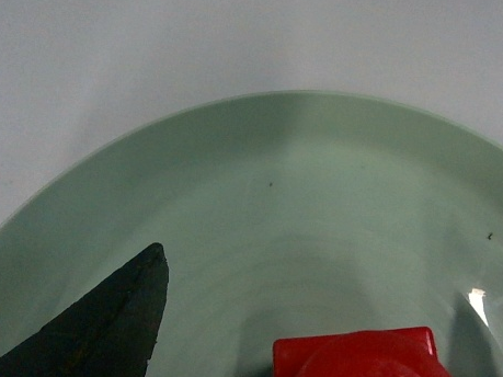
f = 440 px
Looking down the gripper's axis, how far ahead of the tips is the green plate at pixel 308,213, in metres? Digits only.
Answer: 0.031
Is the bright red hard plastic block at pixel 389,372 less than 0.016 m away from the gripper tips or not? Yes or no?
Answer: No.
